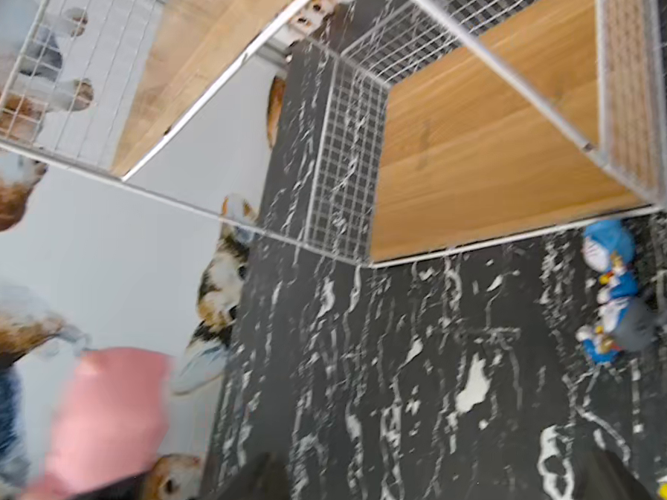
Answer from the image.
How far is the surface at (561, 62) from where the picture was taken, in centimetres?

The camera is separated from the surface at (561, 62) by 35.2 cm.

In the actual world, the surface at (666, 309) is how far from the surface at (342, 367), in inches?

The actual distance between the surface at (666, 309) and the surface at (342, 367) is close to 13.1 in.

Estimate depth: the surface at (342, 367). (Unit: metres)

The camera is separated from the surface at (342, 367) by 0.534 m.

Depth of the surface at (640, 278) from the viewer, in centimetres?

From the lens, the surface at (640, 278) is about 28.2 cm away.

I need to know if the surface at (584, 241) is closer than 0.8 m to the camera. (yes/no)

Yes

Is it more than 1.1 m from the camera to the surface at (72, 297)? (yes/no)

No

